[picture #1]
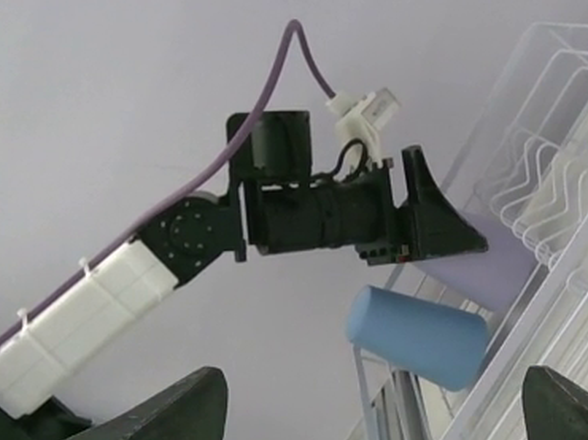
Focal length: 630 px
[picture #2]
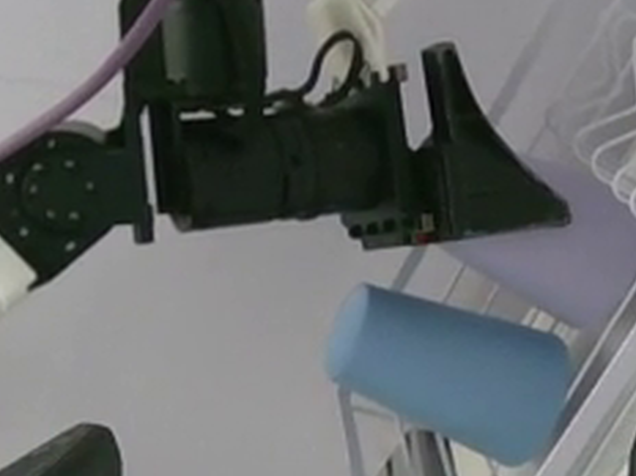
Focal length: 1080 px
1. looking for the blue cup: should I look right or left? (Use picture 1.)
right
